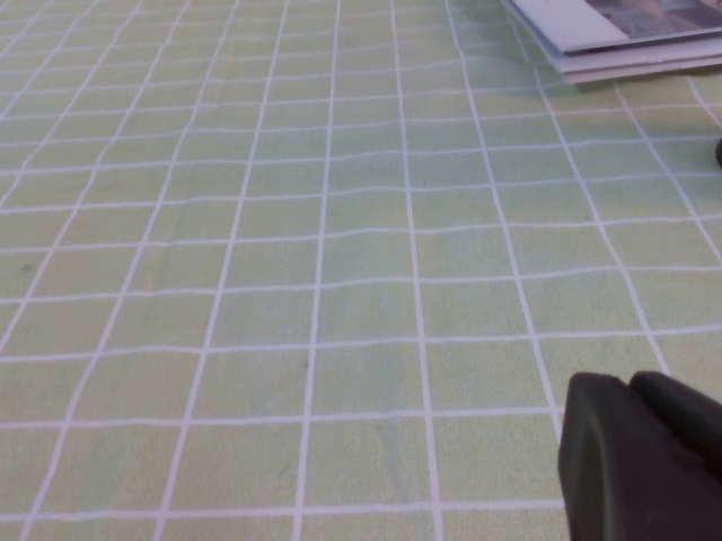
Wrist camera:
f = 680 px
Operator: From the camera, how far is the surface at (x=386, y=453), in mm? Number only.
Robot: 258
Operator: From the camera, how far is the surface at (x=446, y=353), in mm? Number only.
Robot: 292
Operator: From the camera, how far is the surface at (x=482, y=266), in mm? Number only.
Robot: 330
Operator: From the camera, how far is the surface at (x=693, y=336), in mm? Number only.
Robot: 279
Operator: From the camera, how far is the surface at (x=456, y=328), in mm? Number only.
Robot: 301
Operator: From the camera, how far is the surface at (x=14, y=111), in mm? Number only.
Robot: 534
